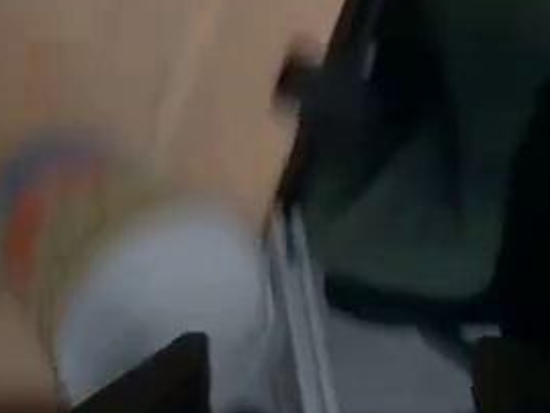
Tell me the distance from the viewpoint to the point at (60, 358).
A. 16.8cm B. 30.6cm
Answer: A. 16.8cm
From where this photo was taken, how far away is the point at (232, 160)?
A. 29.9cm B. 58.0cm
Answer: A. 29.9cm
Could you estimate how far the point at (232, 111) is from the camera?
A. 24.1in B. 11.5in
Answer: B. 11.5in
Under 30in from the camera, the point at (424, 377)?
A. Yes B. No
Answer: A. Yes
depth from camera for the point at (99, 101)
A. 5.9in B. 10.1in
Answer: B. 10.1in
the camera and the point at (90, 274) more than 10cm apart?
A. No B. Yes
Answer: B. Yes
